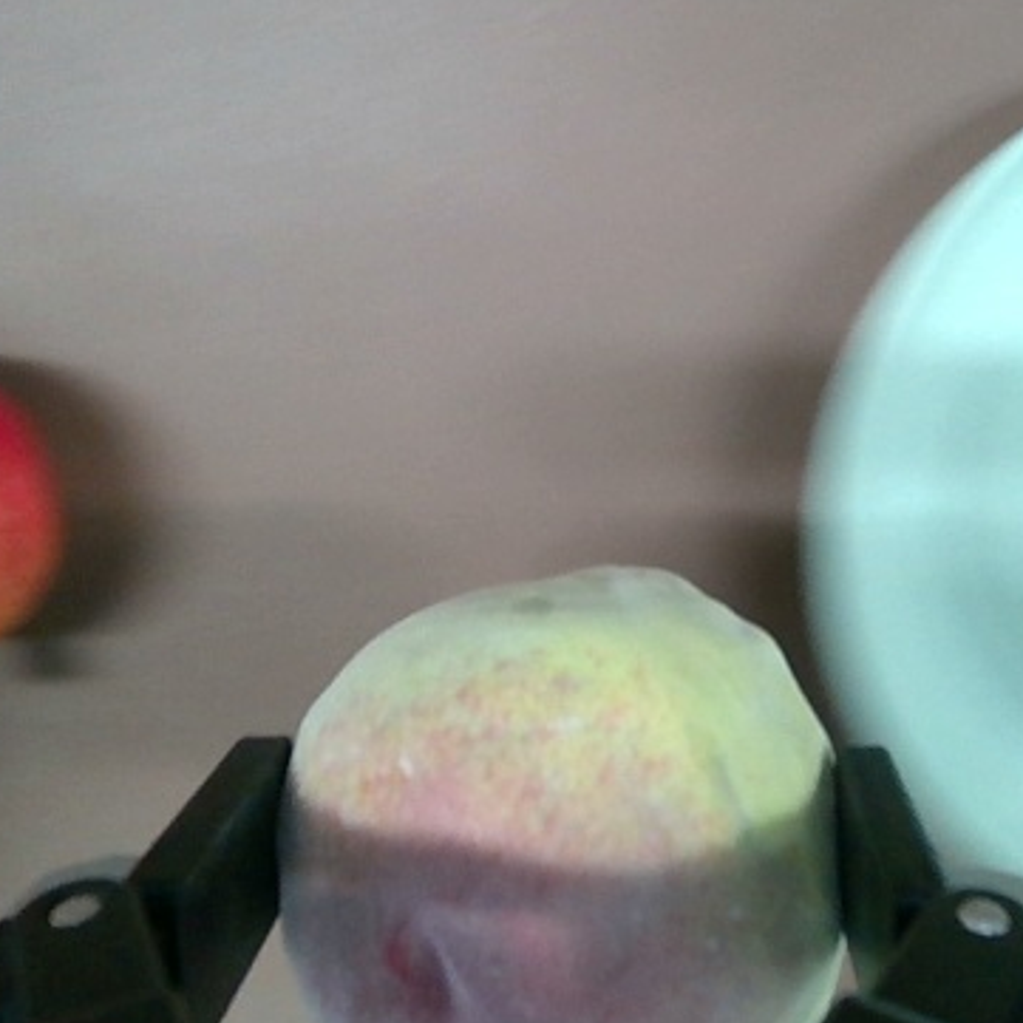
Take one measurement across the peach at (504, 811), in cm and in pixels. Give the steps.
Physical span ≈ 6.8 cm
Endpoints: (284, 811), (831, 811)
Apparent span = 831 − 284 = 547 px
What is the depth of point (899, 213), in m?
0.27
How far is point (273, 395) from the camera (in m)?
0.29
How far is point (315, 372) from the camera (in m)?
0.28
